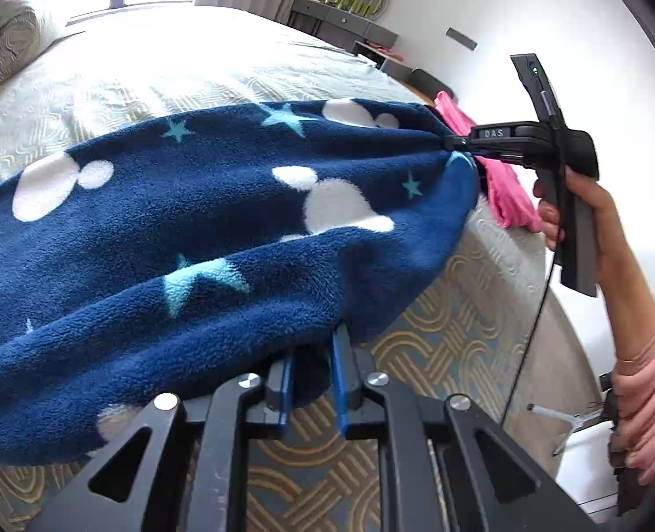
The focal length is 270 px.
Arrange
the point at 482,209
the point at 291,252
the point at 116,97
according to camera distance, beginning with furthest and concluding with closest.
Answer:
the point at 482,209, the point at 116,97, the point at 291,252

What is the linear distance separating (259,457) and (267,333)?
0.242 feet

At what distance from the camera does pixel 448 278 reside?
246 mm

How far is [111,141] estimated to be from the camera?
13.6 cm

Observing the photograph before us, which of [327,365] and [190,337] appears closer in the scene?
[190,337]

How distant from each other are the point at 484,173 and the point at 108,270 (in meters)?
0.522

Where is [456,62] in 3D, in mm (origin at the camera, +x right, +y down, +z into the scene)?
(1072, -1627, 1540)

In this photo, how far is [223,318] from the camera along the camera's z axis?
0.329ft

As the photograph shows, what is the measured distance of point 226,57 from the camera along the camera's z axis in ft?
1.317

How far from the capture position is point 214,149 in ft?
0.557

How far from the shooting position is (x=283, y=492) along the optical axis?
0.336ft

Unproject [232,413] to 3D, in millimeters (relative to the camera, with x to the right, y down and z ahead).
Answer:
(-26, 41, 63)

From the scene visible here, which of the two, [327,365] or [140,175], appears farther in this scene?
[140,175]

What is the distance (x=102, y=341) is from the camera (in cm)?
7.7

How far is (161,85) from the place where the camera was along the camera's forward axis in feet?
0.882

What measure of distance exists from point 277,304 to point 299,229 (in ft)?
0.220

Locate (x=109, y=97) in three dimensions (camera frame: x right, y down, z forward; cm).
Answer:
(-29.1, -23.0, 22.0)

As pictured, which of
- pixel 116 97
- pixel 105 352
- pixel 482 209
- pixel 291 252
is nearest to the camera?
pixel 105 352

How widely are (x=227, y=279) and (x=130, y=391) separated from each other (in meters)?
0.062

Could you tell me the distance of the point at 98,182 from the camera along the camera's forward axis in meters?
0.125

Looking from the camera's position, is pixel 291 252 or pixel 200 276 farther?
pixel 291 252

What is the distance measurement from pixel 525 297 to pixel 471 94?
208.7cm

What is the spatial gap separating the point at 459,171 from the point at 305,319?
240 mm
